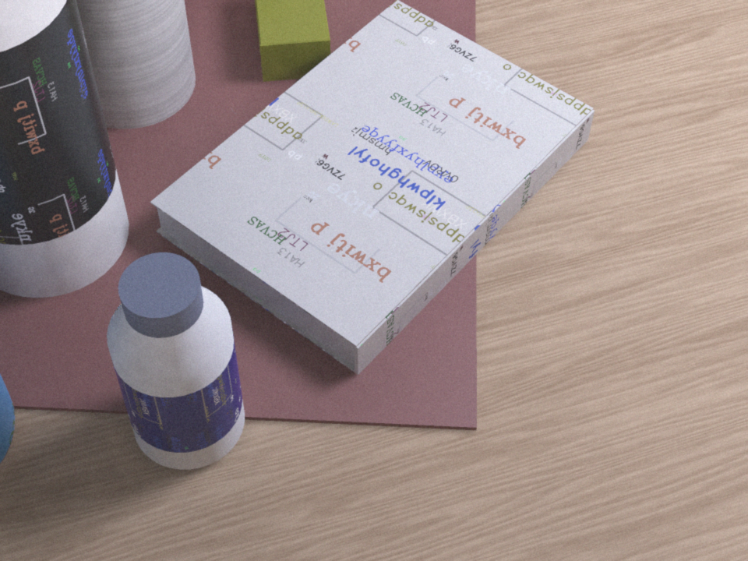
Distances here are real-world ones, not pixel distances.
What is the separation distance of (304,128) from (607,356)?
0.604 feet

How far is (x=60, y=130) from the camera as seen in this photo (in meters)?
0.49

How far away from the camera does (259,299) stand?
56.7 centimetres

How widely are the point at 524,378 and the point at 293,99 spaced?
0.18 meters

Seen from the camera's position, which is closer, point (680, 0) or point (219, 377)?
point (219, 377)

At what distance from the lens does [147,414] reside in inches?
18.97

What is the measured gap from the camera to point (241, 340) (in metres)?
0.55

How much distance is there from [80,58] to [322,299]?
145mm

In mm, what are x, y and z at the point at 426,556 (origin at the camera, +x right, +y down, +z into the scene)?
(21, 112, 496)

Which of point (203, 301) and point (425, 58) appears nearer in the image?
point (203, 301)

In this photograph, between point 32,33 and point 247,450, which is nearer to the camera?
point 32,33

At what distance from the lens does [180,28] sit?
1.994 ft

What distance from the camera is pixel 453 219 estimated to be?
569 millimetres

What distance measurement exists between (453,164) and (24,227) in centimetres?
20.2

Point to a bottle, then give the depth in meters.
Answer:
[176,363], 0.457 meters

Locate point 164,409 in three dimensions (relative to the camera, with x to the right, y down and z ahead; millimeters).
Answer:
(-81, 50, 475)

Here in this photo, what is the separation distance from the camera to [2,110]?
47.0 centimetres

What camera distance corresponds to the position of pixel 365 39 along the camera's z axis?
0.64 metres
